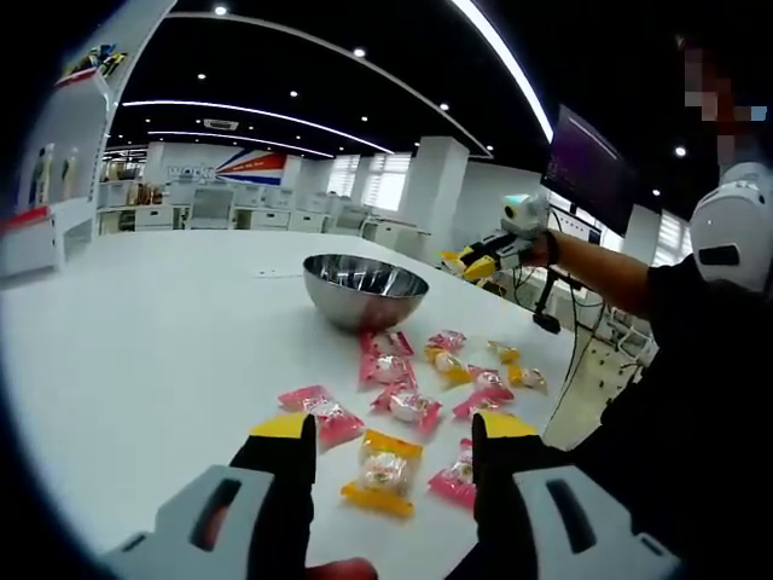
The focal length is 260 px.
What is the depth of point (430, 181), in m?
4.157
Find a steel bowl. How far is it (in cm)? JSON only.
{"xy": [360, 293], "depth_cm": 30.7}
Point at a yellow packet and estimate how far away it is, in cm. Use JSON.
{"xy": [443, 361], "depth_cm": 33.9}
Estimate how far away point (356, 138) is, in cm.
482.4
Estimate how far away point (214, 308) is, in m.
0.333
